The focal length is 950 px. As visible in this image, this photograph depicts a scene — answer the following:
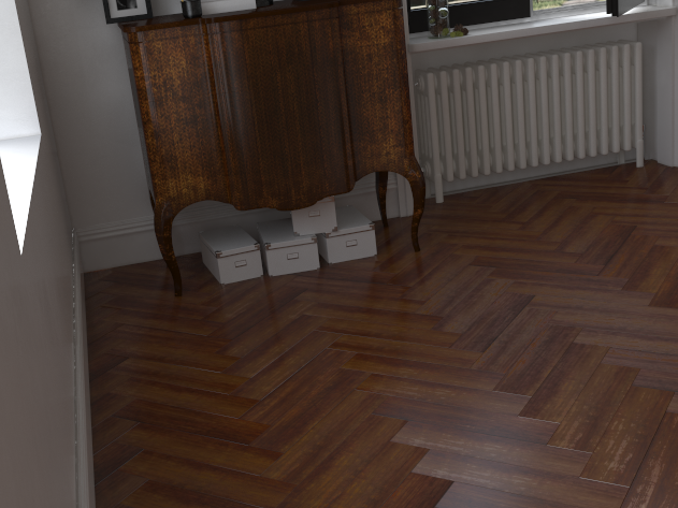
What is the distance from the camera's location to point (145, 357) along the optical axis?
368 cm

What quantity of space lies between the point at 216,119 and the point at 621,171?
2.61 m

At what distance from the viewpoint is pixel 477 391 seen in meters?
3.14

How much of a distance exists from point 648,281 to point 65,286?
229 centimetres

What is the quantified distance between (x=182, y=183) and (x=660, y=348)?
207 centimetres

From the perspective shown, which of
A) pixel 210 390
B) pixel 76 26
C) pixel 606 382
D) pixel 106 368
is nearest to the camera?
pixel 606 382

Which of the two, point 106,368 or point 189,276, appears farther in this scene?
point 189,276

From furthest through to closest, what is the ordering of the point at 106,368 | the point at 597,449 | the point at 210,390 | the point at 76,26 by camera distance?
the point at 76,26 > the point at 106,368 > the point at 210,390 > the point at 597,449

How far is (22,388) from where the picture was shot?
1.66 metres

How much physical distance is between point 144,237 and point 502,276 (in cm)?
183

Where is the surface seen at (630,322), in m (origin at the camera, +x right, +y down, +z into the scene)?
(1.07, 0.25, 3.53)

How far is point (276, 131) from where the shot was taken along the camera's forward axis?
413cm

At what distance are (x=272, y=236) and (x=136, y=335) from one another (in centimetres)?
88

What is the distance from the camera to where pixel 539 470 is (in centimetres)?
265

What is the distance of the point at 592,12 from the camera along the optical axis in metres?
5.41

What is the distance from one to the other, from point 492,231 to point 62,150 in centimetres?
214

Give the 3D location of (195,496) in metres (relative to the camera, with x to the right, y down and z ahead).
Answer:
(-0.41, 0.69, 2.70)

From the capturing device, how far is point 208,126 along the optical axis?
4.10m

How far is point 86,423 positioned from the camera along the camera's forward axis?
295 cm

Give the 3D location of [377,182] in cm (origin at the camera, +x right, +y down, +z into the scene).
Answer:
(20, -37, 492)

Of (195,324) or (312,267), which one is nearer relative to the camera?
(195,324)

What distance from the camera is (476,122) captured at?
5329mm

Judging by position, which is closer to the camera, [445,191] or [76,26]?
[76,26]
